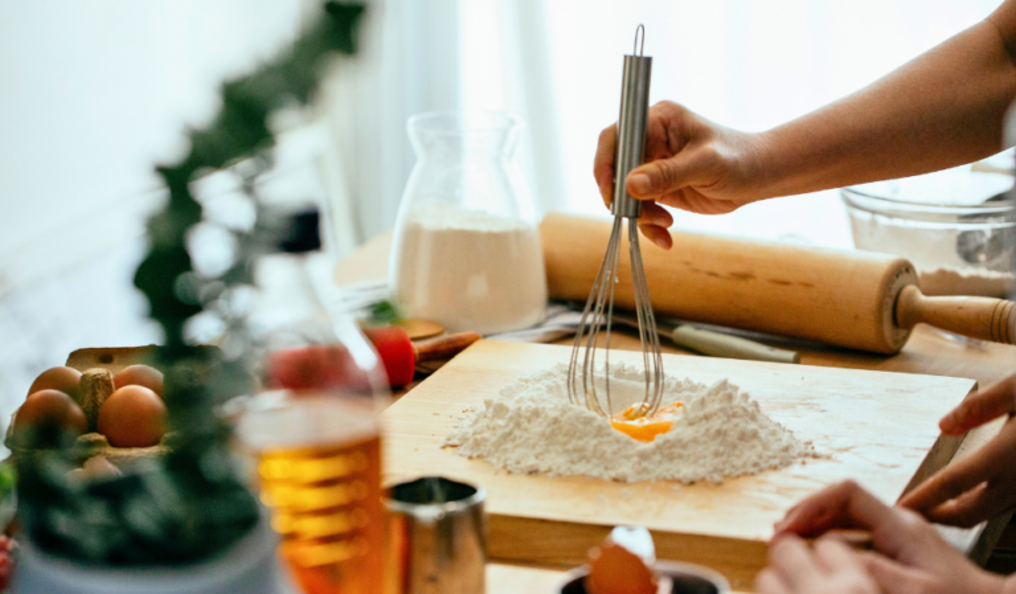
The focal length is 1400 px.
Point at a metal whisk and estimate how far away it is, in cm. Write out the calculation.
Pixel: (613, 255)
Edges: (607, 414), (642, 25)
Size in pixels = sqrt((642 - 607)^2 + (414 - 25)^2) = 391 px
Actual size ≈ 29.8 cm
Distance = focal length * actual size / size in pixels = 1400 * 29.8 / 391 = 106.7 cm
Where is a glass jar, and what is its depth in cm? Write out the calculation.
Pixel: (468, 226)
Edges: (458, 113), (479, 332)
Size in pixels = sqrt((479 - 458)^2 + (332 - 113)^2) = 220 px
Actual size ≈ 20.8 cm
Distance = focal length * actual size / size in pixels = 1400 * 20.8 / 220 = 132.4 cm
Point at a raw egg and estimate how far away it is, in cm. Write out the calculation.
Pixel: (646, 424)
Edges: (611, 426), (679, 413)
Size in pixels = sqrt((679 - 611)^2 + (426 - 413)^2) = 69 px
Actual size ≈ 5.0 cm
Distance = focal length * actual size / size in pixels = 1400 * 5.0 / 69 = 101.4 cm
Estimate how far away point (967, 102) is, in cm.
117.2
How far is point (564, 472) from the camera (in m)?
0.96
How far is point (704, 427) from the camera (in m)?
0.97
